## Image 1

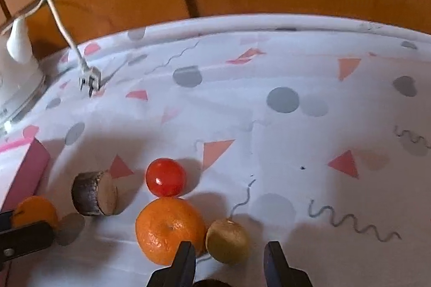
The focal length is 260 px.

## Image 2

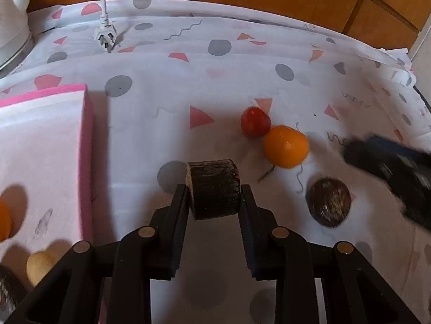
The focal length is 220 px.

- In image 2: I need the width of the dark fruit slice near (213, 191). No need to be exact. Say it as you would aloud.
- Twenty-six millimetres.
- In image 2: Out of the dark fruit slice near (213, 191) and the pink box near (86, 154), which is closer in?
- The dark fruit slice.
